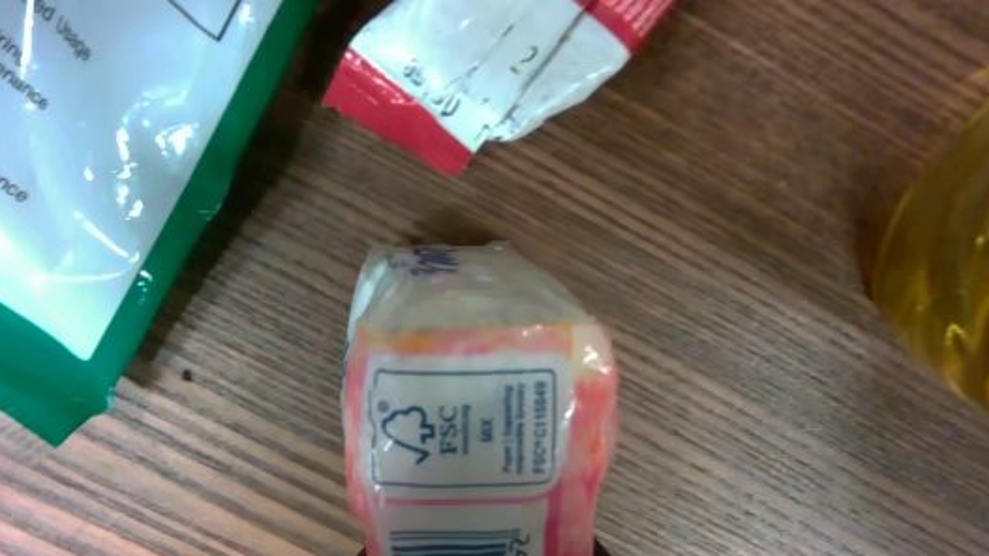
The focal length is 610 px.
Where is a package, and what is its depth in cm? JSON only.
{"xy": [481, 369], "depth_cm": 5.7}
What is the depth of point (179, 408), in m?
0.117
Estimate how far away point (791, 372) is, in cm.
10.7
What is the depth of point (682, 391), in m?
0.109
